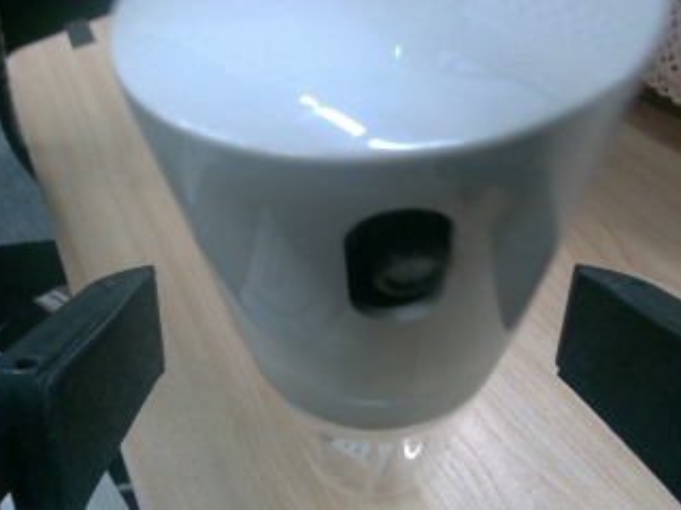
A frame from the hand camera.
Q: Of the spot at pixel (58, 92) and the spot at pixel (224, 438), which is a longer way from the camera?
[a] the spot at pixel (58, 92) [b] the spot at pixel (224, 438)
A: [a] the spot at pixel (58, 92)
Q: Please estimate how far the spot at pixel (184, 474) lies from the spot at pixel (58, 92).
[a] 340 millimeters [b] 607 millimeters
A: [a] 340 millimeters
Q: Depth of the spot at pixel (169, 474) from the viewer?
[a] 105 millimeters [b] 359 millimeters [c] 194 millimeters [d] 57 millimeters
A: [c] 194 millimeters
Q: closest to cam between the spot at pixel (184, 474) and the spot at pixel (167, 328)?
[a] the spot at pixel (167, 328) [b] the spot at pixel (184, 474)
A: [b] the spot at pixel (184, 474)
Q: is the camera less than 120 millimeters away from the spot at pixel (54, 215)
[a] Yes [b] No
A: [b] No
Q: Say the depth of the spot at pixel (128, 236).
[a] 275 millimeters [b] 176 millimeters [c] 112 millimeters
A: [a] 275 millimeters
